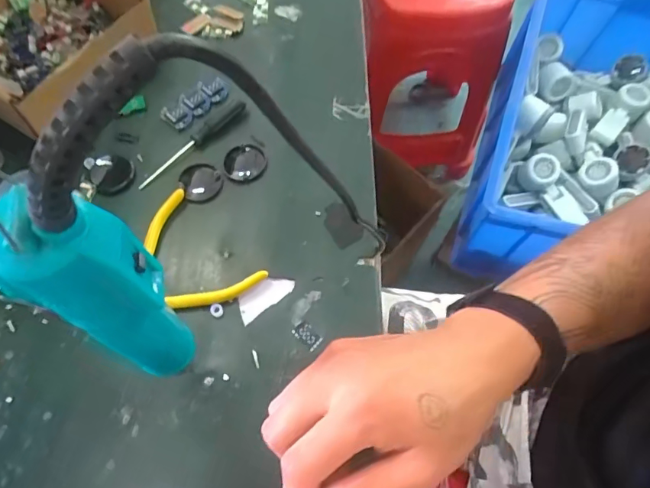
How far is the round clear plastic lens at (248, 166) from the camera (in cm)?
40.9
